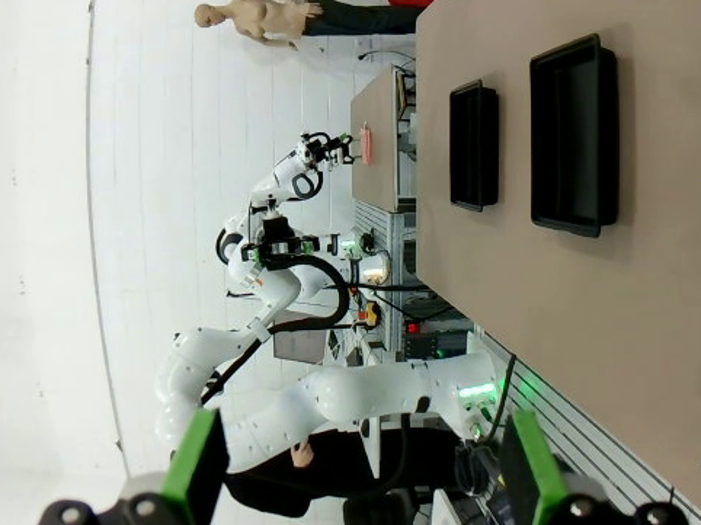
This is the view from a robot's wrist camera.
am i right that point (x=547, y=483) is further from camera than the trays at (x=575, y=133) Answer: no
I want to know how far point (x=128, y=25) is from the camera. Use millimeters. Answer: It's about 3143 mm away.
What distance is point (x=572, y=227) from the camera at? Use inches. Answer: 19 in from the camera.
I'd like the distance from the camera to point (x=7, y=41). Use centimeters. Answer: Roughly 295 cm.
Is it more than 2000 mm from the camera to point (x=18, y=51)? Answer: yes
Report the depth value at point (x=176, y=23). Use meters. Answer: The camera is 3.22 m from point (x=176, y=23).
